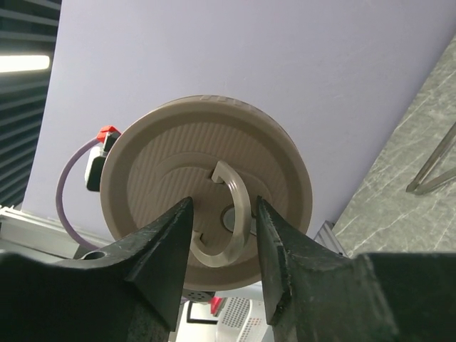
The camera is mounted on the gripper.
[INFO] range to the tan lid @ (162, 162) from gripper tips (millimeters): 39
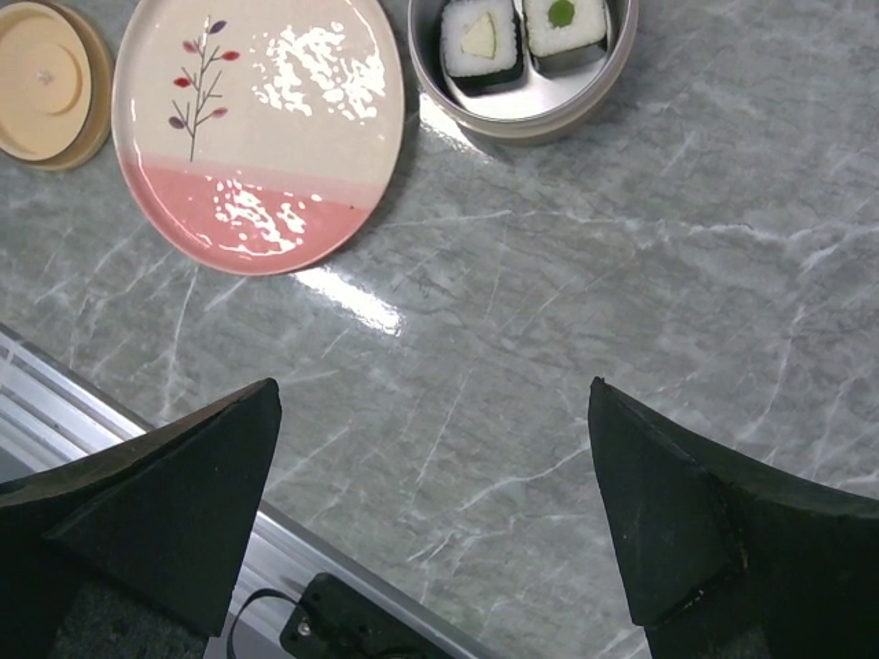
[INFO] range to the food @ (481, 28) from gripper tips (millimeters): 229
